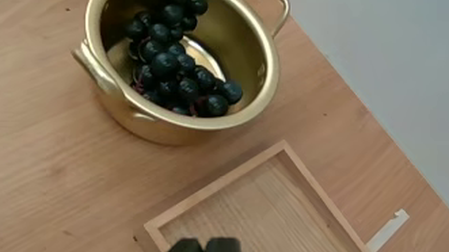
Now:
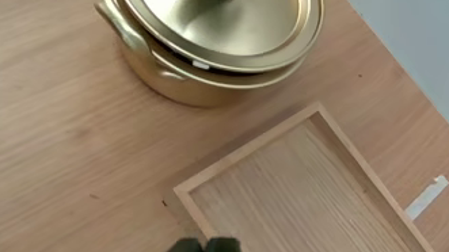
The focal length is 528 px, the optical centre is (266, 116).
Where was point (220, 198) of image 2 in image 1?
[188, 233]
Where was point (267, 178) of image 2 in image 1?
[235, 213]
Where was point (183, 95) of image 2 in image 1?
[155, 134]
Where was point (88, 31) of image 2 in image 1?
[64, 74]
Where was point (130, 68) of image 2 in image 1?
[104, 108]
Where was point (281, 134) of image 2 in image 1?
[248, 172]
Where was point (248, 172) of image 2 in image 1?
[216, 208]
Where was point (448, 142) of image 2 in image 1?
[408, 178]
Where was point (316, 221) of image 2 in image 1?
out of view
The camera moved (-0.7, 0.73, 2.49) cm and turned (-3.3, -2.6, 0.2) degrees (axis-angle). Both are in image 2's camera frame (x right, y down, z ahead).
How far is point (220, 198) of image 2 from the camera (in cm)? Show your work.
Match in image 1: (188, 233)
Lens distortion: small
Corrected for the turn = (188, 233) rotated by (3.3, 2.6, -0.2) degrees = (213, 201)
Parallax in x = 213 - 220 = -7 px, too small to triangulate
Estimated depth ≈ 39.3 cm
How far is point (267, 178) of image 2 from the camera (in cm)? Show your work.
Match in image 1: (235, 213)
Lens distortion: small
Corrected for the turn = (235, 213) rotated by (3.3, 2.6, -0.2) degrees = (259, 182)
Parallax in x = 259 - 267 = -8 px, too small to triangulate
Estimated depth ≈ 41.9 cm
